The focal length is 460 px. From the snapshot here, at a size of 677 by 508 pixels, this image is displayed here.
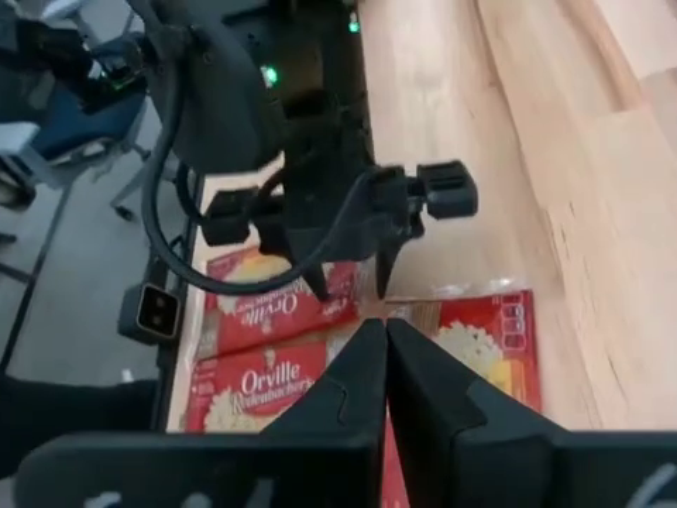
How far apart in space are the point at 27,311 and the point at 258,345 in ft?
7.168

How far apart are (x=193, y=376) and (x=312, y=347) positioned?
11.3 cm

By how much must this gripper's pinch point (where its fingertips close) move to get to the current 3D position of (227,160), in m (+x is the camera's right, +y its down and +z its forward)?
(-0.061, -0.061, 0.094)

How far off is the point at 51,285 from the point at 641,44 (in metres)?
2.333

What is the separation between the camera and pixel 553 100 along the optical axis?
366 mm

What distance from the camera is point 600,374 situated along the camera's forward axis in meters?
0.261

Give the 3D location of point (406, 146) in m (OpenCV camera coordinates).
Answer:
(0.062, -0.098, 0.413)

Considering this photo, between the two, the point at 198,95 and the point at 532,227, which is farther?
the point at 532,227

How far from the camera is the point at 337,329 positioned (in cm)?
34.5

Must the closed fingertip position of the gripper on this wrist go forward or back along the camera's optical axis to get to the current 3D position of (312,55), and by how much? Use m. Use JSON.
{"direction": "forward", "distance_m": 0.099}

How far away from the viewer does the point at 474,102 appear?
40.2 centimetres

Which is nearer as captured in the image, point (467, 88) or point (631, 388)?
point (631, 388)

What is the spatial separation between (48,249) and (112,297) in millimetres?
689

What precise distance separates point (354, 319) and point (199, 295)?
168 millimetres

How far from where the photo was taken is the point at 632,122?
0.327 metres

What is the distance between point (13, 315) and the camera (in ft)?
6.806

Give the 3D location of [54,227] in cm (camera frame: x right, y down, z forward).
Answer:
(-143.6, -13.2, 231.0)

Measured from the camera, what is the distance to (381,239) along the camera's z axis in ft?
0.831

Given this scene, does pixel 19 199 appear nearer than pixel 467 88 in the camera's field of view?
No

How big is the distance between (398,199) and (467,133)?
0.176 meters

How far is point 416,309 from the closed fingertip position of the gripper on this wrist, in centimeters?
22.6

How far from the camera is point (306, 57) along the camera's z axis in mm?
206

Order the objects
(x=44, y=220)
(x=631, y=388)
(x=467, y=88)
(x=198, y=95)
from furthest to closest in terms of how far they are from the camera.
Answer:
(x=44, y=220) > (x=467, y=88) > (x=631, y=388) > (x=198, y=95)

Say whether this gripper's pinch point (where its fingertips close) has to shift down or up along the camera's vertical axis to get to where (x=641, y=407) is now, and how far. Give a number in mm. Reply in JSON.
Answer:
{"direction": "down", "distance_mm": 64}

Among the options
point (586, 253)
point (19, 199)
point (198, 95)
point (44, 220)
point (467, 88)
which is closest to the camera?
point (198, 95)

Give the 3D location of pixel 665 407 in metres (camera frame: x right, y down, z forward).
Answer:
(0.176, 0.083, 0.240)

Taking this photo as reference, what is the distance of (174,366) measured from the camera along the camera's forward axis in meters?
0.402
